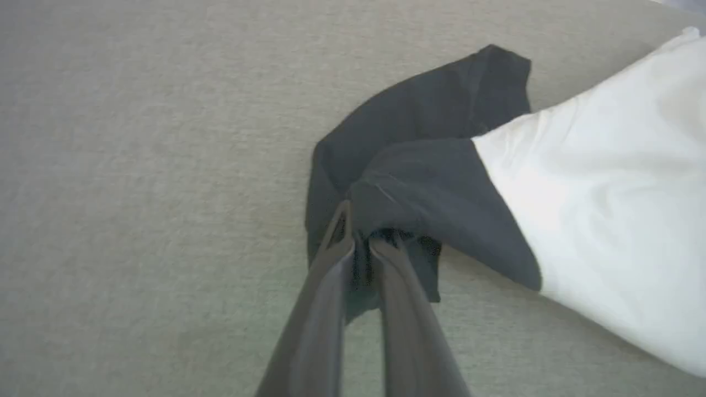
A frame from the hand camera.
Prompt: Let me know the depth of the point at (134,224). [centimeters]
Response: Approximately 14.9 cm.

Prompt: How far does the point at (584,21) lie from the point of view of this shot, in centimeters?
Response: Close to 23.6 cm.

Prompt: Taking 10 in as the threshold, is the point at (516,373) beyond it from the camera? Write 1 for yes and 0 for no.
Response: 0

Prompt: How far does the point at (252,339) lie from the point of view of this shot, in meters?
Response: I'd estimate 0.139 m.

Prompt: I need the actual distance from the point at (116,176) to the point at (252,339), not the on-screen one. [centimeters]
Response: ~12.5 cm

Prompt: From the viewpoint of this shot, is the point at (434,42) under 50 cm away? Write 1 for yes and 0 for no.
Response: 1

